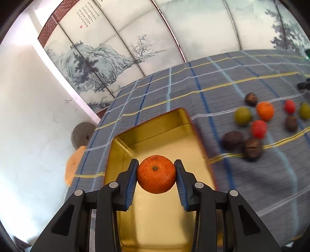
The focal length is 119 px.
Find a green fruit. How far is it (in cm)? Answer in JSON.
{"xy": [242, 115], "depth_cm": 16.8}
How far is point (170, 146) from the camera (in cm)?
23.9
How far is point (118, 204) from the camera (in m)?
0.06
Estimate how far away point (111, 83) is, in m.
1.24
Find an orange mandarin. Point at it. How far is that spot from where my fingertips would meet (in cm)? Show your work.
Where the fingertips would meet: pixel (155, 162), depth ≈ 13.1 cm
Orange mandarin: pixel (155, 174), depth ≈ 9.3 cm
Ahead = object depth - fingertip depth = 9.3 - 13.1 = -3.8 cm
Right of the fingertips ≈ 0.1 cm
Down from the fingertips ≈ 0.0 cm
Straight-line distance = sqrt(ahead^2 + right^2 + down^2) = sqrt((-3.8)^2 + 0.1^2 + 0.0^2) = 3.8 cm
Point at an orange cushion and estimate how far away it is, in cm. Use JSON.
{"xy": [74, 165], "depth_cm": 70.8}
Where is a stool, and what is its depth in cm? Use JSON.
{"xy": [82, 134], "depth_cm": 139.2}
